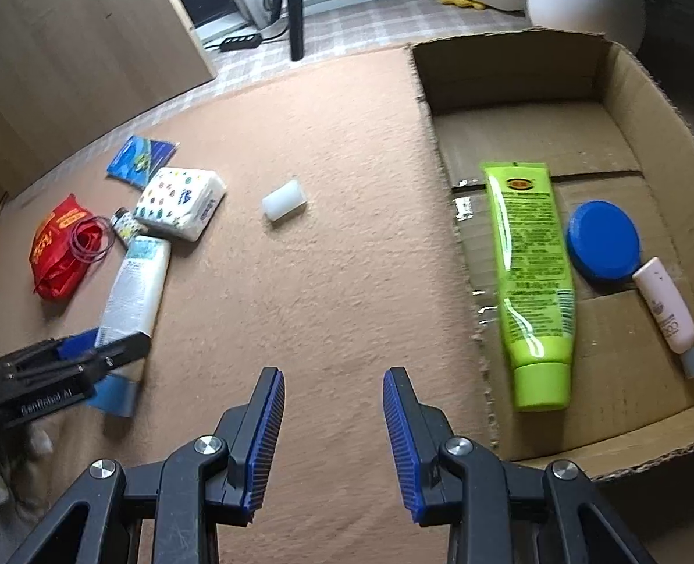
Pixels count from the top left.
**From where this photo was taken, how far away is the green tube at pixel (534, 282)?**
17cm

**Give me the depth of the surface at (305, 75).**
32cm

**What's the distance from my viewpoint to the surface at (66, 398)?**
14cm

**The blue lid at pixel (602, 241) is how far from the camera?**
17cm

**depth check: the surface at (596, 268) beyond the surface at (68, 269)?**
no

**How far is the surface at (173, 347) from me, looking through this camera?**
24cm

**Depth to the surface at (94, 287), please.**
29cm

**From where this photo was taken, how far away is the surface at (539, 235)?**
18cm

